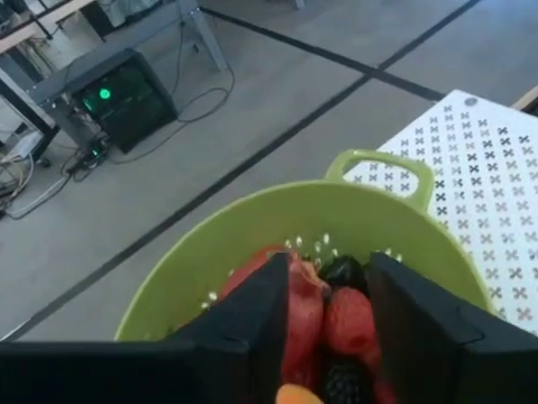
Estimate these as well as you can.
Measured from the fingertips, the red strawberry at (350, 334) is 3.9 centimeters away.
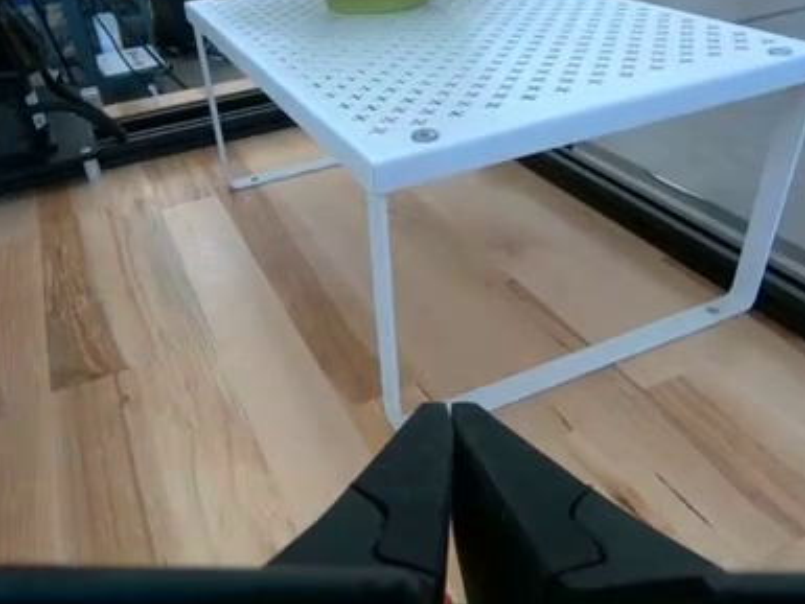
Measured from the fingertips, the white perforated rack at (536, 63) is 23.6 centimeters away.
